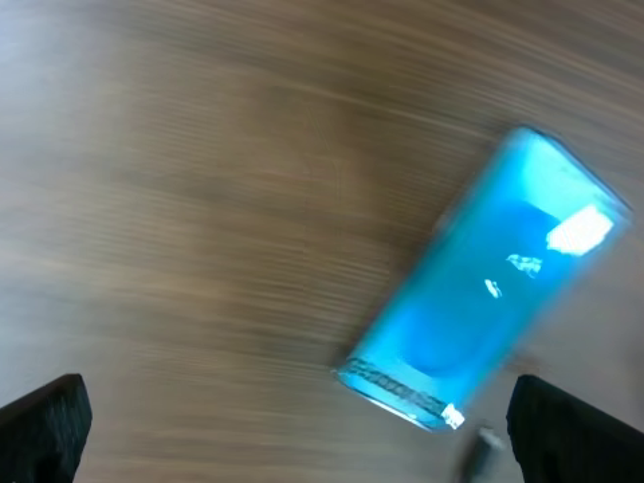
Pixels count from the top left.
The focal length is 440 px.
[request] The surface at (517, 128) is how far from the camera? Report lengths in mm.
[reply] roughly 197 mm
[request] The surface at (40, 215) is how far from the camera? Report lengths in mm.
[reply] roughly 161 mm
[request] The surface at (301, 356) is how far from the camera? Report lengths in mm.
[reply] roughly 209 mm
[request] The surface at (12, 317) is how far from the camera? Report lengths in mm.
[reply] roughly 170 mm
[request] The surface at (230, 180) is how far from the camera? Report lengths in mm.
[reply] roughly 174 mm
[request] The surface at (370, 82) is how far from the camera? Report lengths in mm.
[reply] roughly 175 mm
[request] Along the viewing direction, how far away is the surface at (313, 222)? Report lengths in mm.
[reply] roughly 188 mm
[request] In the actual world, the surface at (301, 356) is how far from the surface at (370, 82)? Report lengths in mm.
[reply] roughly 127 mm
